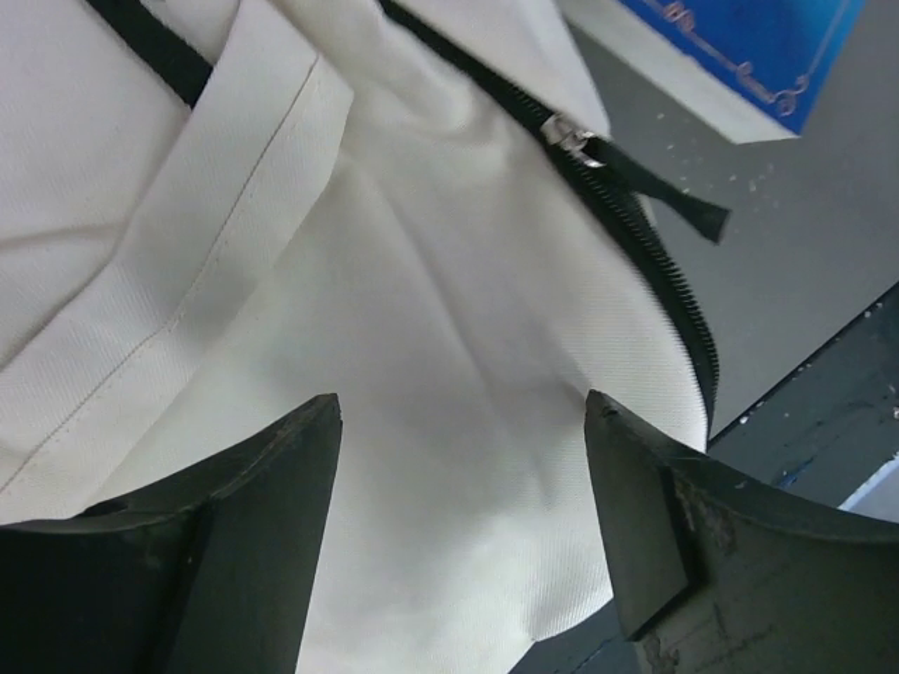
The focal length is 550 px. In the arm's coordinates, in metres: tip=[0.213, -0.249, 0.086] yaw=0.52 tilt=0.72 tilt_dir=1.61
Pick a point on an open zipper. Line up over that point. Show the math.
Open zipper: at (632, 239)
Spot straight below the gripper: (429, 380)
Offset right in the image ≈ 0.045 m
Offset up in the image ≈ 0.044 m
Image right, in the arm's axes = (cos(yaw), sin(yaw)) = (cos(0.52), sin(0.52)) = (0.868, 0.497)
Image up, in the arm's axes = (-sin(yaw), cos(yaw)) = (-0.497, 0.868)
Move = offset right × image right + offset up × image up = 0.045 × (0.868, 0.497) + 0.044 × (-0.497, 0.868) = (0.017, 0.061) m
New position = tip + move = (0.213, -0.249) + (0.017, 0.061) = (0.230, -0.188) m
Distance to move = √(0.017² + 0.061²) = 0.063 m
Lined up before moving (within 0.02 m)? 0.063 ≥ 0.02, so no
